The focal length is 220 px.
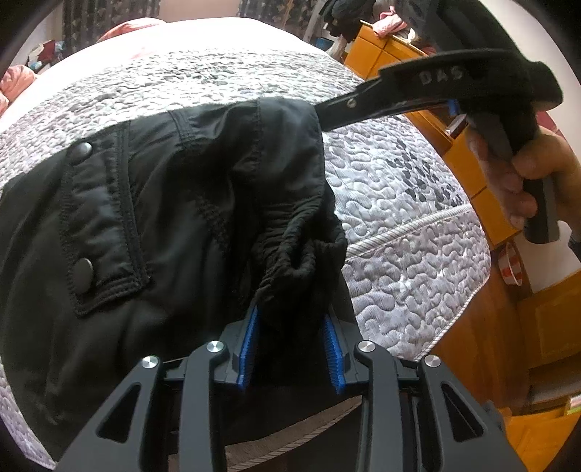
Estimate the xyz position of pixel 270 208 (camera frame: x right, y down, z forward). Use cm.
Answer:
(-1.1, -2.2, 12.4)

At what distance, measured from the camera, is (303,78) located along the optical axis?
374 millimetres

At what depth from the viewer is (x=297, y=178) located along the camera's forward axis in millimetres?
124

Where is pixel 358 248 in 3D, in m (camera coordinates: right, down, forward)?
(0.074, 0.001, 0.231)

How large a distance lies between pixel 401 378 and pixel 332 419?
0.144 metres

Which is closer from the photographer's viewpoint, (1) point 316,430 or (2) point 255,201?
(2) point 255,201

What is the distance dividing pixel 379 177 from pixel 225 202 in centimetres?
23.8

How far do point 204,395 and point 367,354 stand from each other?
0.058 m

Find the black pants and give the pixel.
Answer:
[153, 225]

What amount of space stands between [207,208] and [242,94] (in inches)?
11.00

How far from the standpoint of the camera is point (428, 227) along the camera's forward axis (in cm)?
28.2

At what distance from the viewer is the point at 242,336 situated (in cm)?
8.2

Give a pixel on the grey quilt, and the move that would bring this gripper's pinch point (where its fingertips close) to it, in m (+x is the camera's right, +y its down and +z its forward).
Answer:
(399, 203), offset (0.151, -0.095, 0.145)

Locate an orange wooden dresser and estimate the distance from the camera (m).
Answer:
(459, 158), 1.152 m

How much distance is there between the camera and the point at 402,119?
427 millimetres

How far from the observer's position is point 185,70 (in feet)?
0.995

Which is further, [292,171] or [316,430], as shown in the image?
[316,430]

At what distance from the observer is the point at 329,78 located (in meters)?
0.416

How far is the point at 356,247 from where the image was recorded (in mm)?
230

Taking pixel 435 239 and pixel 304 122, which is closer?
pixel 304 122
